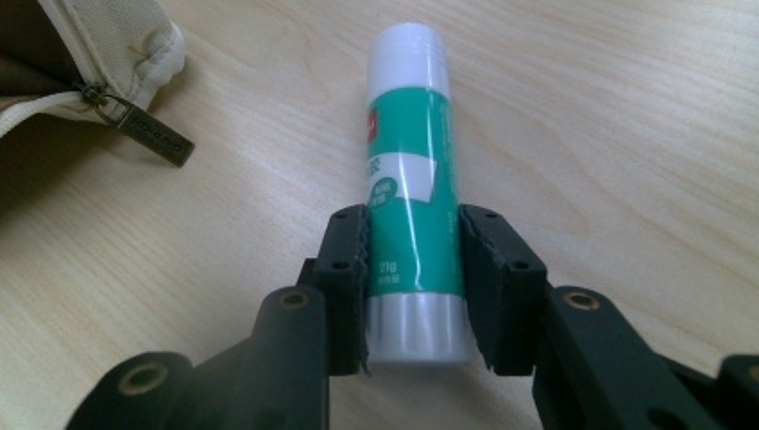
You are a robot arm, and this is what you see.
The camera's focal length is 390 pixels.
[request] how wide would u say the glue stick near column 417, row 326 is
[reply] Approximately 2 centimetres
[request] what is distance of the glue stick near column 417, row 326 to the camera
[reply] Approximately 8 centimetres
